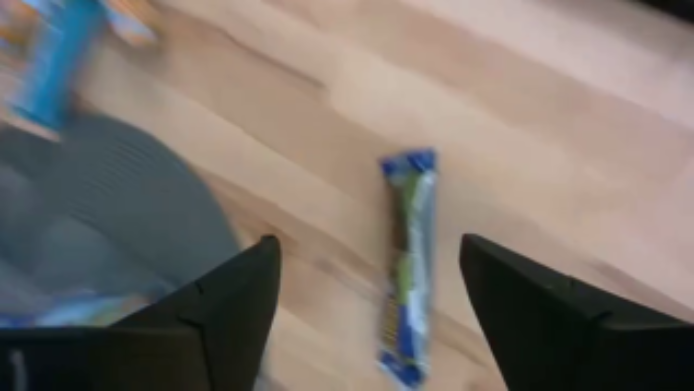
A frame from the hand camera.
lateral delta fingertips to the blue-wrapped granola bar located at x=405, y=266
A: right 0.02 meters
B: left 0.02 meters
A
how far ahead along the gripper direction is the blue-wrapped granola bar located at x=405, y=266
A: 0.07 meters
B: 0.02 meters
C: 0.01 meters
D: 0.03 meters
A
